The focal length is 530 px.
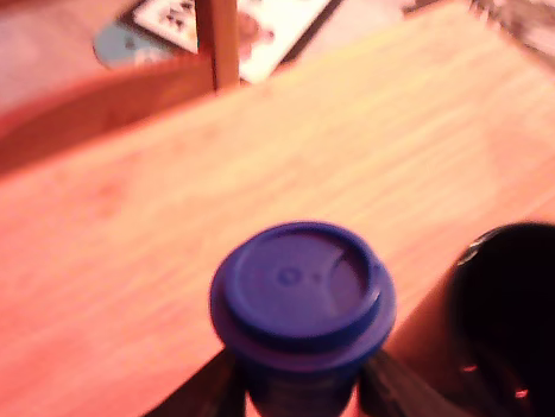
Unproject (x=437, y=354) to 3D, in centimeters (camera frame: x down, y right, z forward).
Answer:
(4.5, 4.9, 16.3)

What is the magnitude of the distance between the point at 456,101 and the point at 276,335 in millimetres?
303

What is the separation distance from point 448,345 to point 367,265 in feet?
0.236

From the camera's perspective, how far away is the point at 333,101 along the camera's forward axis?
0.335 m

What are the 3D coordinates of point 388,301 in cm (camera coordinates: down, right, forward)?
(1.7, 2.0, 9.9)

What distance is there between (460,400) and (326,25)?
1458mm

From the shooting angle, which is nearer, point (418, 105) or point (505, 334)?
point (505, 334)

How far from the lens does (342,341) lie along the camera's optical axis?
3.57 inches

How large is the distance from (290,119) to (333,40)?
1.226m

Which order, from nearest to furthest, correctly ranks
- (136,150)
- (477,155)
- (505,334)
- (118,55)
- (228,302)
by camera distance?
(228,302) < (505,334) < (136,150) < (477,155) < (118,55)

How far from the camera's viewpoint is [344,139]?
1.051 feet

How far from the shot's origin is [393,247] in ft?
0.930

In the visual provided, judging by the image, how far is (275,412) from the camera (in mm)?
110

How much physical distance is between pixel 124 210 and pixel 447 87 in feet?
0.735

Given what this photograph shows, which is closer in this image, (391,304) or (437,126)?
(391,304)

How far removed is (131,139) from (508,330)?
21.2 cm

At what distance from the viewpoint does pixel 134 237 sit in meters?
0.264

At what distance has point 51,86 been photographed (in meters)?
1.229

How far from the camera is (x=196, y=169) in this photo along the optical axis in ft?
0.958

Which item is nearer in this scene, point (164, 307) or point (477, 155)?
point (164, 307)

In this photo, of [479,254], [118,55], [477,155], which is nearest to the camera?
[479,254]

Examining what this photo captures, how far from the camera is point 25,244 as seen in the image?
0.832 ft

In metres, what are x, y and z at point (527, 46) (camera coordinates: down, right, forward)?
(-0.492, 0.760, 1.671)
